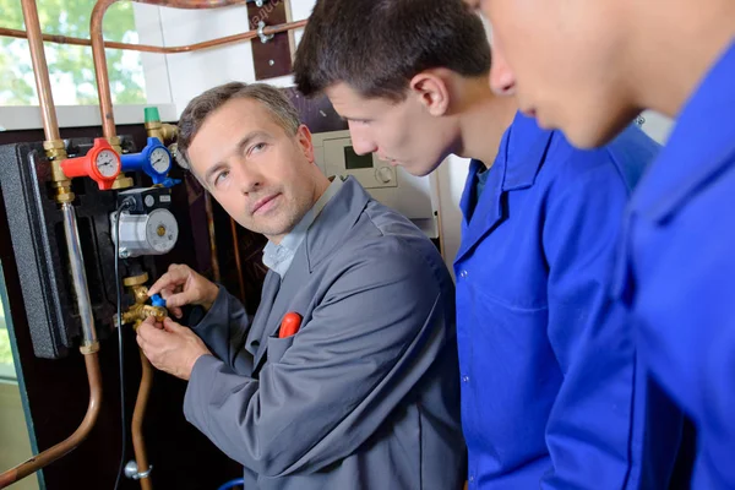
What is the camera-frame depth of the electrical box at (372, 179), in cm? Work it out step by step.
Edge pixels: (312, 138), (434, 211)
Real size across the line of sight ≈ 35.1 cm
Size in pixels = √((434 − 312)² + (211 − 138)²) = 142 px
Focal length ≈ 540 px
Depth = focal length × real size ÷ size in pixels = 540 × 35.1 ÷ 142 = 133.5 cm
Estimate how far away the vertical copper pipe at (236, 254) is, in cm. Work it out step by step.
Edge pixels: (232, 217), (244, 302)
Real size across the line of sight ≈ 23.4 cm
Size in pixels = √((244 − 232)² + (302 − 217)²) = 86 px
Depth = focal length × real size ÷ size in pixels = 540 × 23.4 ÷ 86 = 146.9 cm
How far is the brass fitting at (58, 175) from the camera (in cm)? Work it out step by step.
Edge pixels: (52, 140), (68, 203)
Real size across the line of sight ≈ 11.5 cm
Size in pixels = √((68 − 52)² + (203 − 140)²) = 65 px
Depth = focal length × real size ÷ size in pixels = 540 × 11.5 ÷ 65 = 95.5 cm
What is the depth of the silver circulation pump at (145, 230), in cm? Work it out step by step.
Edge pixels: (118, 232), (178, 232)
Real size across the line of sight ≈ 11.8 cm
Size in pixels = 178 − 118 = 60 px
Depth = focal length × real size ÷ size in pixels = 540 × 11.8 ÷ 60 = 106.2 cm
